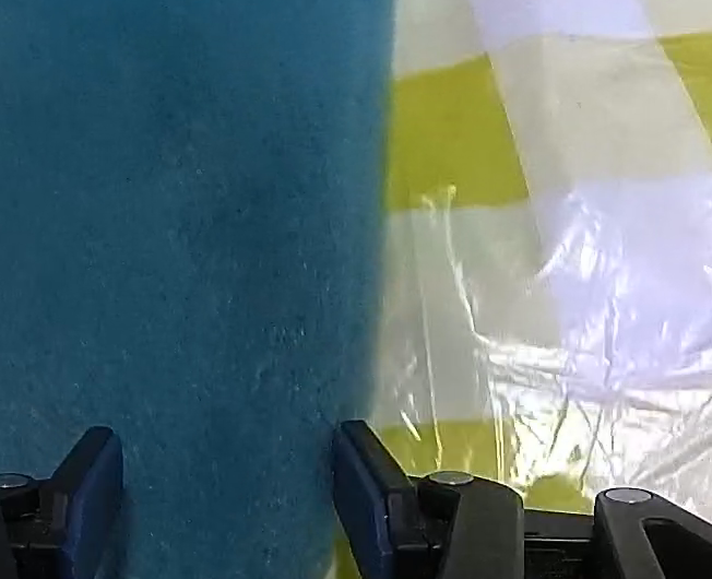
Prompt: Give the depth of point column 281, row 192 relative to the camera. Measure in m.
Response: 0.201 metres.

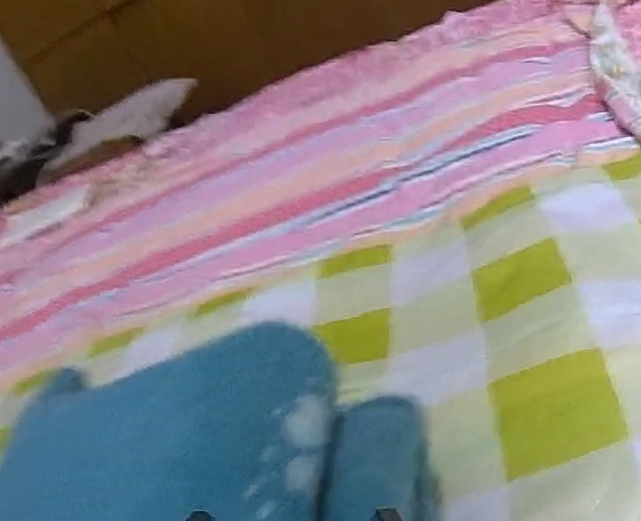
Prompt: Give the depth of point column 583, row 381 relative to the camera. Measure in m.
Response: 0.278 metres.

